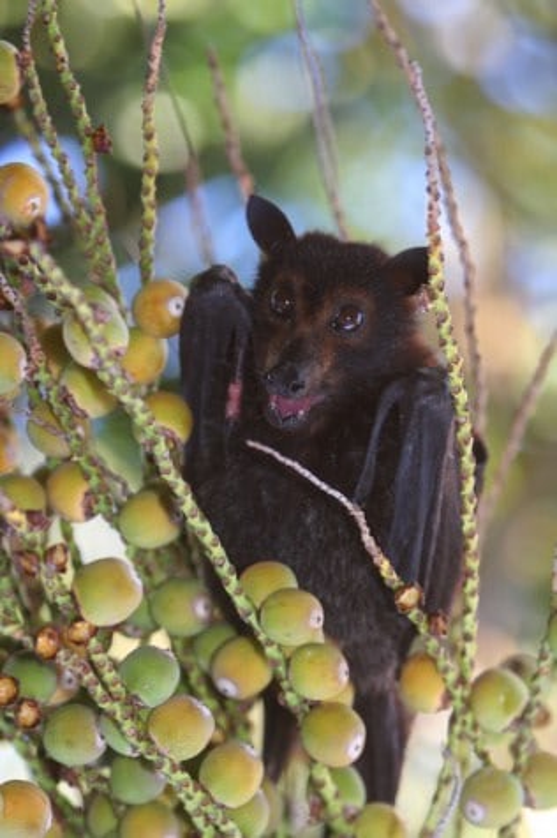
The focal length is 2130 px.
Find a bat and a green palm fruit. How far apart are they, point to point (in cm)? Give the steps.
Bat: pixel (344, 429), depth ≈ 81.7 cm
Green palm fruit: pixel (104, 323), depth ≈ 71.9 cm
Gap in the image plane ≈ 9.2 cm
Depth gap = 81.7 − 71.9 = 9.8 cm
Distance = √(gap in the image plane² + depth gap²) = √(9.2² + 9.8²) = 13.4 cm
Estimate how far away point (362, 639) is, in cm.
82.6
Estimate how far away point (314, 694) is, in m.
0.733
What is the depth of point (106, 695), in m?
0.706
